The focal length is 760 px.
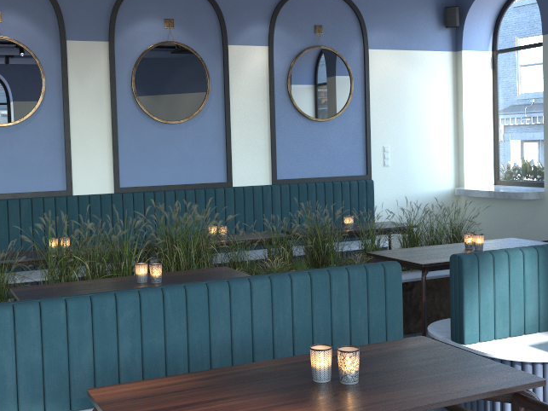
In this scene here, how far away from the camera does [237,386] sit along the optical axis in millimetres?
2653

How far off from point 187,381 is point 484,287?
7.10ft

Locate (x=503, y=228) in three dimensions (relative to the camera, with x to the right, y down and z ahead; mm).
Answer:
(2663, 260, 8895)

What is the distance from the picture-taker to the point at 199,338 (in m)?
3.55

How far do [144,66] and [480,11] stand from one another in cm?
426

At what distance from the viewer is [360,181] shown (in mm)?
8836

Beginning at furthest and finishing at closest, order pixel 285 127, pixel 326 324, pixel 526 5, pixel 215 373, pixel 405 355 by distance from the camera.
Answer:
pixel 526 5 → pixel 285 127 → pixel 326 324 → pixel 405 355 → pixel 215 373

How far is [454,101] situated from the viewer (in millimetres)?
9448

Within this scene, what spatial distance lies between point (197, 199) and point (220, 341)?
4441 millimetres

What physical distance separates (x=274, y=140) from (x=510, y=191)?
267cm

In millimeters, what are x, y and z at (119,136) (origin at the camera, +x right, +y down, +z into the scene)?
(-1569, -698, 7621)

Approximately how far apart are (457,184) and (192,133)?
11.7 feet

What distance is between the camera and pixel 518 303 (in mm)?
4401

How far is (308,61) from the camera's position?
27.9ft

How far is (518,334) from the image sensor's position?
14.5 ft

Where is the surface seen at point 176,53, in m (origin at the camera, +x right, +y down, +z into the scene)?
(-1.02, -1.59, 7.82)

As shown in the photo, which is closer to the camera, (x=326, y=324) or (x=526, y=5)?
(x=326, y=324)

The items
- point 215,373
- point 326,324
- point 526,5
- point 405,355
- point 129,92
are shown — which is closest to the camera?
point 215,373

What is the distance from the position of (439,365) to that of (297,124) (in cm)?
585

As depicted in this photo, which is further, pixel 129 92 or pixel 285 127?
pixel 285 127

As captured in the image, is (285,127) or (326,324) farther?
(285,127)

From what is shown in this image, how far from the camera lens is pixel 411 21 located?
9098mm

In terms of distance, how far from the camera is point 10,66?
7.10 meters
